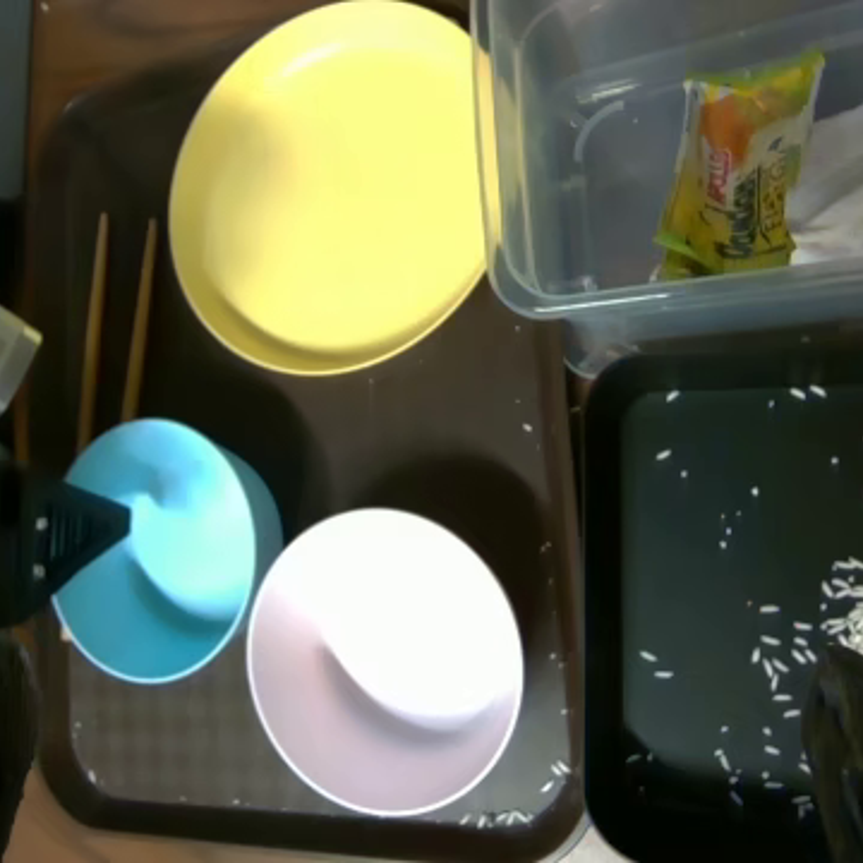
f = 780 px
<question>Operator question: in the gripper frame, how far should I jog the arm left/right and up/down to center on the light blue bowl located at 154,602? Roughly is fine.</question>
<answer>left: 5 inches / down: 7 inches</answer>
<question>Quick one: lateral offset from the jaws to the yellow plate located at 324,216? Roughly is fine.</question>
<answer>left: 2 inches</answer>
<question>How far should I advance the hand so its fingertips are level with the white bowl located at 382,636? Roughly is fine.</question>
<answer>about 8 inches</answer>
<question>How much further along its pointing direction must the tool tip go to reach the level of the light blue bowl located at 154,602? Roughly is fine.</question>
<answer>about 10 inches</answer>
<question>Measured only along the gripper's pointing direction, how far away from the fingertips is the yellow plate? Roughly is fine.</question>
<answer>about 13 inches</answer>
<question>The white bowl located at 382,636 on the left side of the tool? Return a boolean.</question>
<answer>true</answer>
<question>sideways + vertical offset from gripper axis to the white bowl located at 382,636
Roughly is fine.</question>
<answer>left: 1 inch / down: 6 inches</answer>
